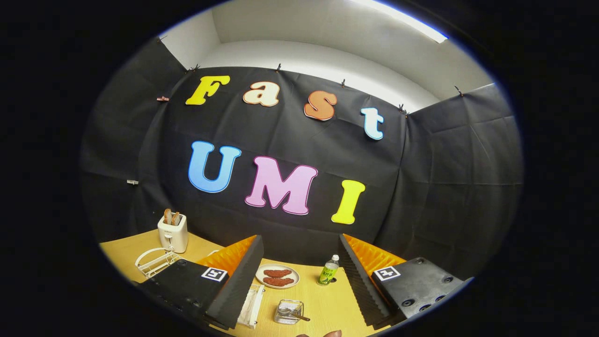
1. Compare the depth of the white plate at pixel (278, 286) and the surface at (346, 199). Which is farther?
the surface at (346, 199)
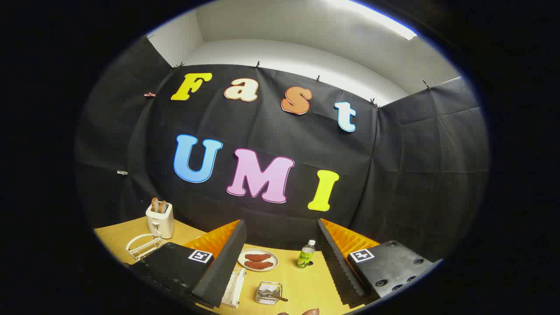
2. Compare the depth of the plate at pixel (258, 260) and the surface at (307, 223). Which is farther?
the surface at (307, 223)
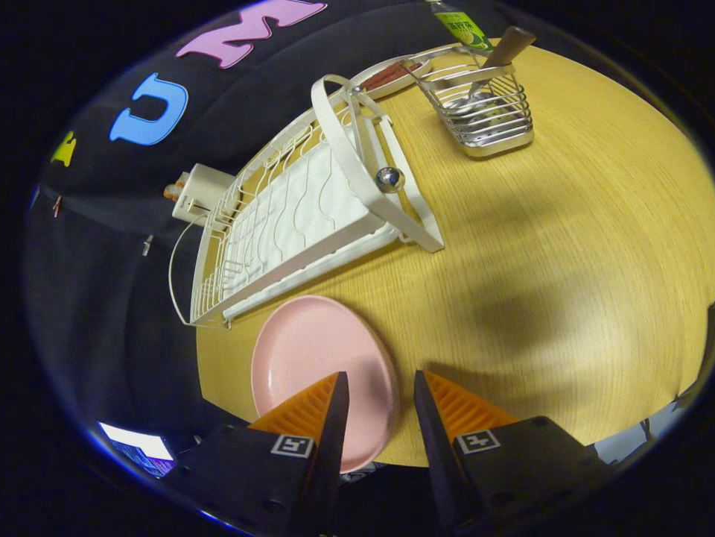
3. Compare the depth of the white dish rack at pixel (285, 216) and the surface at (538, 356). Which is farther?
the white dish rack at pixel (285, 216)
